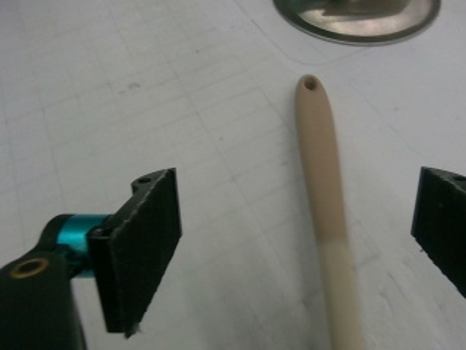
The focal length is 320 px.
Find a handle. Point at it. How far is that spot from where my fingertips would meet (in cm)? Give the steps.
Where the fingertips would meet: at (289, 192), depth ≈ 11.2 cm
Handle: at (324, 190), depth ≈ 17.7 cm
Forward = object depth - fingertip depth = 17.7 - 11.2 = 6.5 cm
Right of the fingertips ≈ 2.5 cm
Down from the fingertips ≈ 0.2 cm
Total distance = √(forward² + right² + down²) = √(6.5² + 2.5² + 0.2²) = 7.0 cm
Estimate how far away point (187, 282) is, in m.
0.157
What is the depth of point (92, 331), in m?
0.148
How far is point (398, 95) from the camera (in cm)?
21.8
